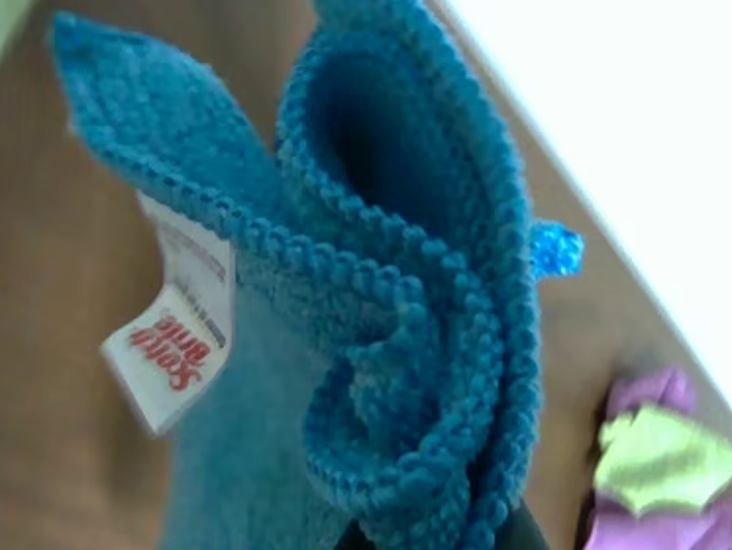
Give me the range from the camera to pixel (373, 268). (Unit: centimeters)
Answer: 7.9cm
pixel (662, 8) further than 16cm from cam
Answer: yep
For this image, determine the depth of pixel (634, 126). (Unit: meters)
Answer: 0.423m
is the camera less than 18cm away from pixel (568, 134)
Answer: nope
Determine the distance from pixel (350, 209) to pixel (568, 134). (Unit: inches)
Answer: 15.9in
